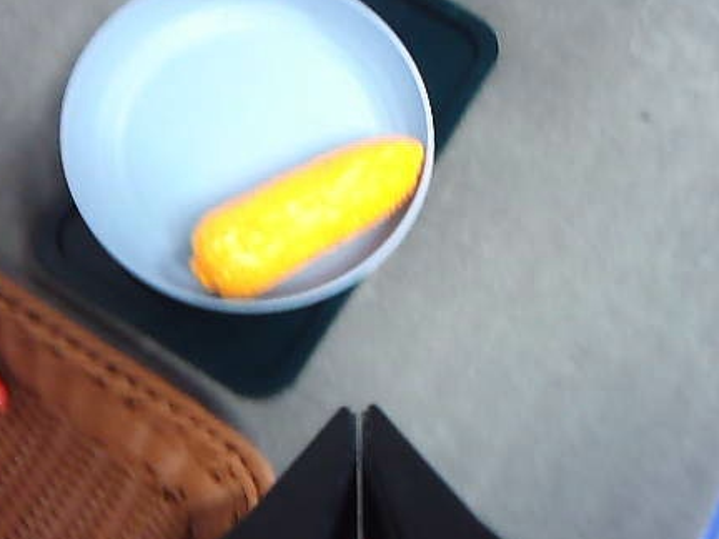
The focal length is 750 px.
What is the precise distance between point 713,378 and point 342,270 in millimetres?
216

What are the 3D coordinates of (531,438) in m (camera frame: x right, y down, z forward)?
(0.092, 0.091, 0.409)

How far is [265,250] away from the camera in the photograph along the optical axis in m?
0.387

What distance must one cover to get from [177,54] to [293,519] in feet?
1.375

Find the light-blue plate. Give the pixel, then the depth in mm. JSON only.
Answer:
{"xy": [198, 77], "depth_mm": 455}

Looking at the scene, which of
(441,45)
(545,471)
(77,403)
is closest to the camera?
(77,403)

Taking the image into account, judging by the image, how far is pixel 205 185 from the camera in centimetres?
43.7

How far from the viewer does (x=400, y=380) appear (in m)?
0.414

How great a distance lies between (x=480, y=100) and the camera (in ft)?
1.529

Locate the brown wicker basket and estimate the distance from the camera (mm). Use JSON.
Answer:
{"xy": [30, 496], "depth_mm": 376}

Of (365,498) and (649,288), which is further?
(649,288)

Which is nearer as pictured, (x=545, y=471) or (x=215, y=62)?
(x=545, y=471)

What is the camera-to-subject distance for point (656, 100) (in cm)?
47.4

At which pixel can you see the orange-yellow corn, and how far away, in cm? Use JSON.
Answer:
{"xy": [307, 213], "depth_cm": 39.4}

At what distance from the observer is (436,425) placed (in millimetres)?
408

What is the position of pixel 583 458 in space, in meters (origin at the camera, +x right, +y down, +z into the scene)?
(0.119, 0.101, 0.408)

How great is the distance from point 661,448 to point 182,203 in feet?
0.974

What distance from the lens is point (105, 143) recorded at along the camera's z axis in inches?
17.12

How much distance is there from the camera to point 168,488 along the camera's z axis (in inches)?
14.90

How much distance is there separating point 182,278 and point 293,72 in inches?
5.76

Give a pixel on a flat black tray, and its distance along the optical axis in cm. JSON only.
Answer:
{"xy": [456, 30], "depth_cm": 47.4}
